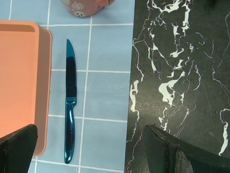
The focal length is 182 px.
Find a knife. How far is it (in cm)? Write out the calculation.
Position in the image: (71, 110)
Opposite edges: (69, 162), (71, 45)
Size in the image = √((71 − 69)² + (162 − 45)²) = 117 px
Real size ≈ 20.4 cm
Distance = focal length × real size ÷ size in the image = 182 × 20.4 ÷ 117 = 31.7 cm
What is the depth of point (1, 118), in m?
0.327
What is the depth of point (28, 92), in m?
0.320
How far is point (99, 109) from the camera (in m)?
0.308
